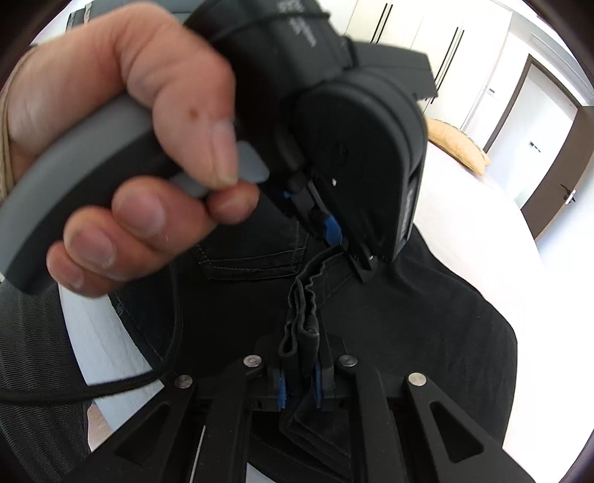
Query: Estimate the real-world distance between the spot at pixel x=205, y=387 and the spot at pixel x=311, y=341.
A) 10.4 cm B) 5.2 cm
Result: B) 5.2 cm
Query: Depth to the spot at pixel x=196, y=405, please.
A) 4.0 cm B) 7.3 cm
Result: B) 7.3 cm
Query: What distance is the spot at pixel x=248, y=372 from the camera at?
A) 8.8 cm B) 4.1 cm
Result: A) 8.8 cm
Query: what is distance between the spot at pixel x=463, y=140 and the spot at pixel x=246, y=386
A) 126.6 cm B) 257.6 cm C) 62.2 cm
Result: A) 126.6 cm
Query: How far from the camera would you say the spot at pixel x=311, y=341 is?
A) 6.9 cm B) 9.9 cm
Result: B) 9.9 cm
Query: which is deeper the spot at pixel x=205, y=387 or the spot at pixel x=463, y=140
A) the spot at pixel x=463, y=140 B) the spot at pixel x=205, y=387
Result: A) the spot at pixel x=463, y=140
